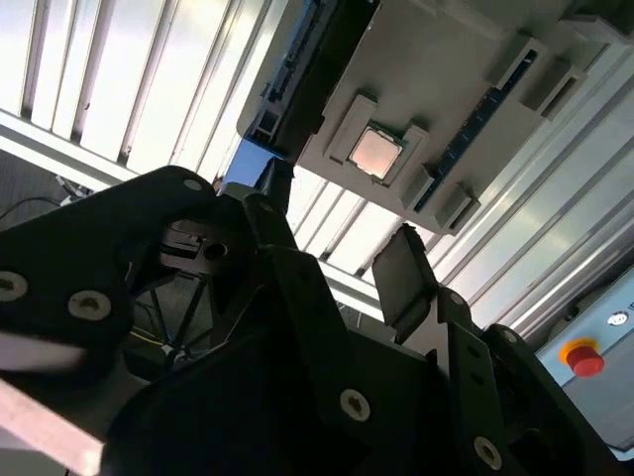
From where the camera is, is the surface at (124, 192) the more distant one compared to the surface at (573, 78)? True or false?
false

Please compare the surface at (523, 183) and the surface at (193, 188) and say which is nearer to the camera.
the surface at (193, 188)

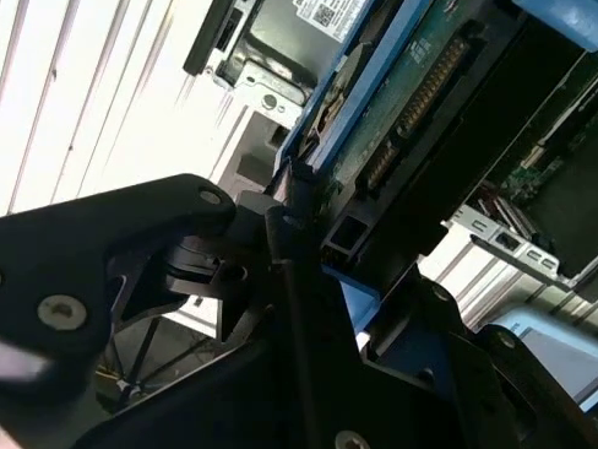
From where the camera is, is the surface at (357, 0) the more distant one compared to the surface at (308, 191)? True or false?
true

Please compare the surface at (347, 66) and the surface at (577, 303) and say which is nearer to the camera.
the surface at (347, 66)

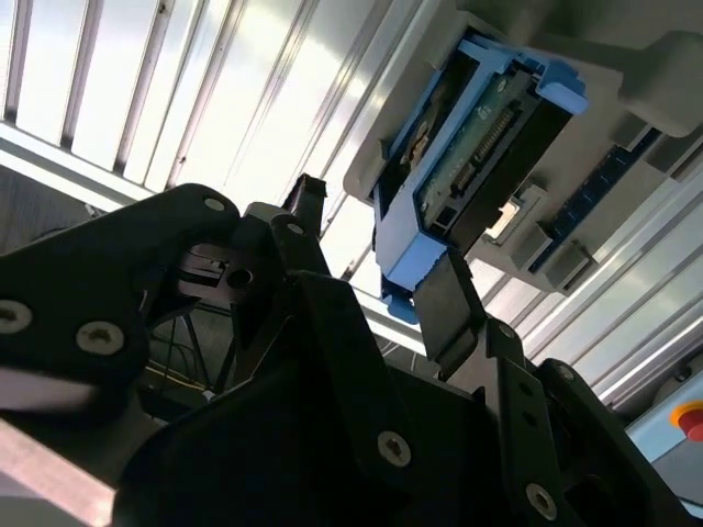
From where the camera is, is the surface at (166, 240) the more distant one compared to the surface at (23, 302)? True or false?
true

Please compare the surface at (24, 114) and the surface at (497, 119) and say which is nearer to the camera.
the surface at (497, 119)

